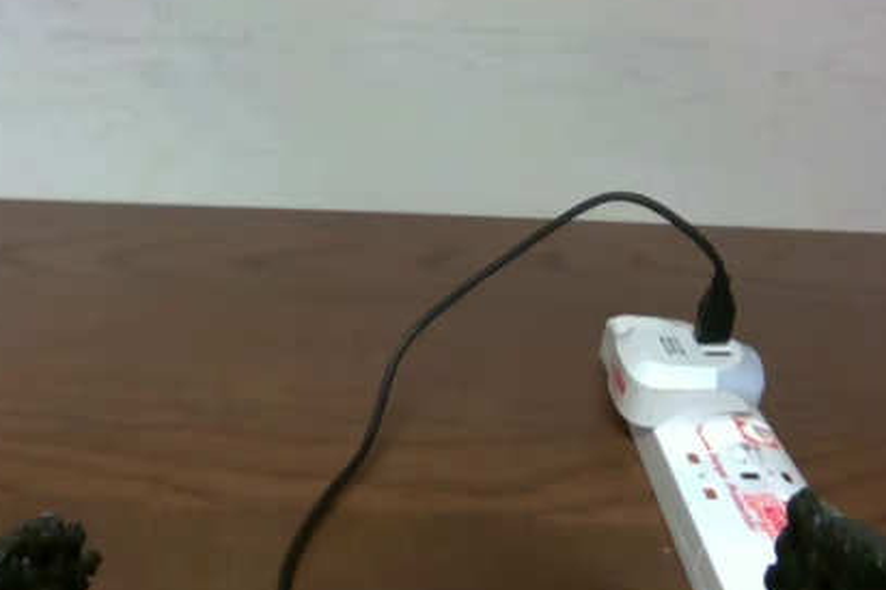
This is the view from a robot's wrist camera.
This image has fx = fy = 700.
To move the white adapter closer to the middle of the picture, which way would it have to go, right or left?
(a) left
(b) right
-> (a) left
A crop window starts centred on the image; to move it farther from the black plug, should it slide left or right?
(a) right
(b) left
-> (b) left
